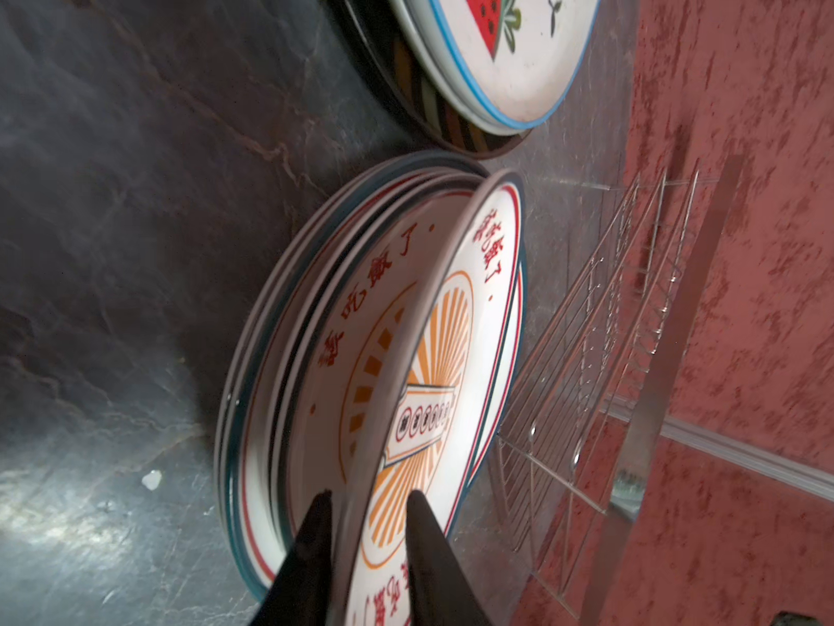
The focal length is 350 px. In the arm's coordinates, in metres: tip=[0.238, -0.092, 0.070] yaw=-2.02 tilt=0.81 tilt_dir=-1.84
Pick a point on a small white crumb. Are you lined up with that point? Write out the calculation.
Small white crumb: pixel (152, 479)
Going straight down, the gripper lands at: (248, 413)
Offset right in the image ~ -0.035 m
Offset up in the image ~ -0.007 m
Image right, in the arm's axes = (cos(yaw), sin(yaw)) = (cos(-2.02), sin(-2.02)) = (-0.434, -0.901)
Image up, in the arm's axes = (-sin(yaw), cos(yaw)) = (0.901, -0.434)
Move = offset right * image right + offset up * image up = -0.035 * (-0.434, -0.901) + (-0.007) * (0.901, -0.434) = (0.009, 0.035) m
Target = tip + move = (0.238, -0.092) + (0.009, 0.035) = (0.247, -0.057) m
Distance to move = sqrt(0.009**2 + 0.035**2) = 0.036 m
Lined up (within 0.02 m)? 0.036 >= 0.02, so no
